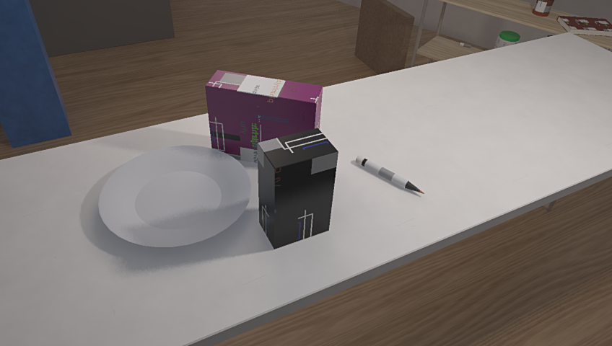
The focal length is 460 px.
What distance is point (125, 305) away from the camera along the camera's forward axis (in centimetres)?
64.2

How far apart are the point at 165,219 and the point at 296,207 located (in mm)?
233

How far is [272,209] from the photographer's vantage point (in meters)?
0.68

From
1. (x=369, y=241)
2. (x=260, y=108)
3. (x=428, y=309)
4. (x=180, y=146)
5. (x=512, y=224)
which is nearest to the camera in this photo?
(x=369, y=241)

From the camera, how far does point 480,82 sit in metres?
1.19

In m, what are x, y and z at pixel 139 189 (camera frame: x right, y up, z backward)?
(-0.296, -0.030, -0.814)

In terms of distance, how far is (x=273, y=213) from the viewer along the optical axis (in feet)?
2.24

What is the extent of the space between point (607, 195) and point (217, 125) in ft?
6.51

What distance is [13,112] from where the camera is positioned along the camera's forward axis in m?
2.03

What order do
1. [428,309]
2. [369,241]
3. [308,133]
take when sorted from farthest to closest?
[428,309], [369,241], [308,133]

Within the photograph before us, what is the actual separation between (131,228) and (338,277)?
1.111 ft

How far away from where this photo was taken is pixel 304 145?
0.66m

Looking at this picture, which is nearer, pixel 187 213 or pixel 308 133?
pixel 308 133

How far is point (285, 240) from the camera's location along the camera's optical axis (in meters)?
0.73

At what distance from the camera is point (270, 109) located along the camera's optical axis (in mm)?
804

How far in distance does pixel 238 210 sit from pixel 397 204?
0.28 meters

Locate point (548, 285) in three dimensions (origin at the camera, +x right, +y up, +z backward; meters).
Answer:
(0.895, -0.415, -1.689)

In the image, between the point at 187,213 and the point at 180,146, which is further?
the point at 180,146

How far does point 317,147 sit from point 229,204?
0.713 feet

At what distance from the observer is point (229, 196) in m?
0.81

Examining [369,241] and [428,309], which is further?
[428,309]

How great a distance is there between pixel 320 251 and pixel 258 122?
0.861 ft

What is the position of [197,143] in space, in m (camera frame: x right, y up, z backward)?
(-0.221, 0.060, -0.930)
